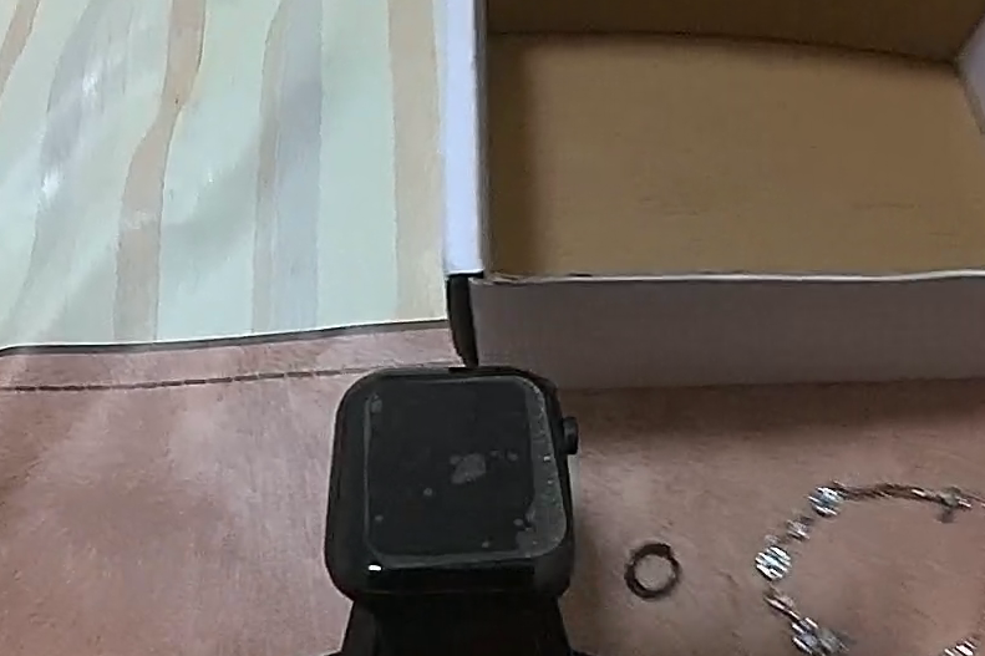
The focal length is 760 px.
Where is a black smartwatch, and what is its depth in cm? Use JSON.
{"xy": [453, 504], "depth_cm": 9.4}
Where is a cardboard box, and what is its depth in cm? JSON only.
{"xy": [765, 127], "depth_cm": 20.7}
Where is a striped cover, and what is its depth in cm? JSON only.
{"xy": [148, 111], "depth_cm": 22.3}
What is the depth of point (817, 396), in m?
0.186
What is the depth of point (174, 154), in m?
0.217
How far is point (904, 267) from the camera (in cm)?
19.2
